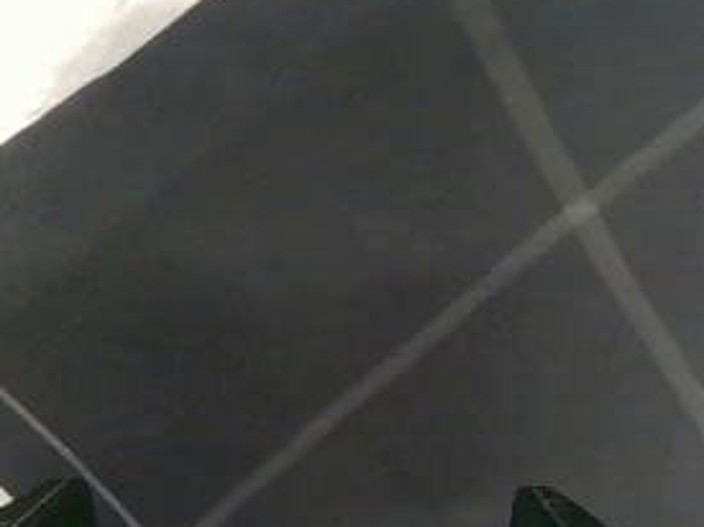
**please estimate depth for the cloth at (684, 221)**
17.4 cm.

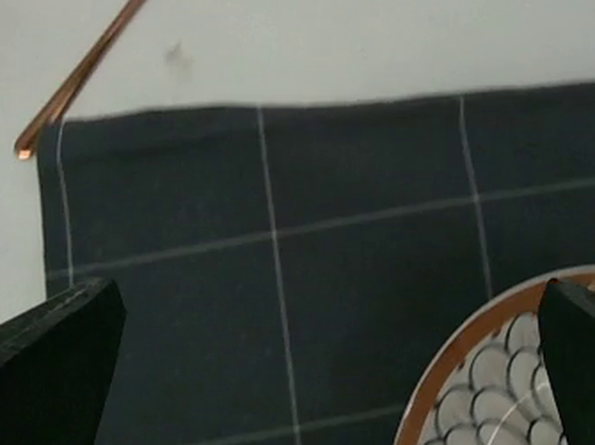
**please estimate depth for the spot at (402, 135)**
34.1 cm.

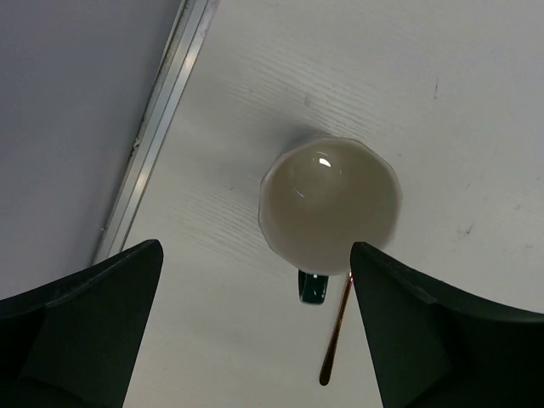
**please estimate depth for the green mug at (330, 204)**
19.7 cm.

